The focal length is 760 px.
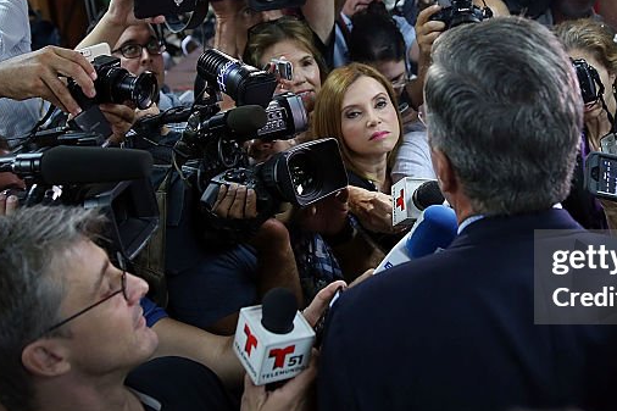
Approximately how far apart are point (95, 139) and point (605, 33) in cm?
143

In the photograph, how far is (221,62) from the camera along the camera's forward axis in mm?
1666

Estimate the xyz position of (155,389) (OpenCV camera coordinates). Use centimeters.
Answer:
(-22, 27, 119)

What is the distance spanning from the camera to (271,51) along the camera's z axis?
7.37ft

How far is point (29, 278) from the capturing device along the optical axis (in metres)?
1.04

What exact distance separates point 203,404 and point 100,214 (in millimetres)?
318

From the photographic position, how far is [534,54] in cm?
94

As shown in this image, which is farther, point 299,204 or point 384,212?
point 384,212

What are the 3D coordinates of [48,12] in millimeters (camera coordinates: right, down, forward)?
(-2303, -1736, 7062)

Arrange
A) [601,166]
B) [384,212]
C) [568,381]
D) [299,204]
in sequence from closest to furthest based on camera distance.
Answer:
[568,381] < [601,166] < [299,204] < [384,212]

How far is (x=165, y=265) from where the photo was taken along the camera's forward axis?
5.05ft

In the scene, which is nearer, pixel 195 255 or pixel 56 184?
pixel 56 184

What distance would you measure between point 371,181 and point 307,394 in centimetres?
94

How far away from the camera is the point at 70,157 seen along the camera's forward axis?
118 cm

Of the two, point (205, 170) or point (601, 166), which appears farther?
point (205, 170)

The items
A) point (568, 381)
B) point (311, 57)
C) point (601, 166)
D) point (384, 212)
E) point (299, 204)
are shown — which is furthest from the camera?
point (311, 57)

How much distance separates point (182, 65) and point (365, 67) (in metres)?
4.61

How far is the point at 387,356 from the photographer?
3.06 feet

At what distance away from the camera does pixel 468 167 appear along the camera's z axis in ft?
3.16

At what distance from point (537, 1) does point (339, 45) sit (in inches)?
29.1

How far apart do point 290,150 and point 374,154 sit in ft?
1.90

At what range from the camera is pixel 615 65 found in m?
2.02

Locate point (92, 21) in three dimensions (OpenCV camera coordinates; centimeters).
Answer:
(-141, -122, 516)
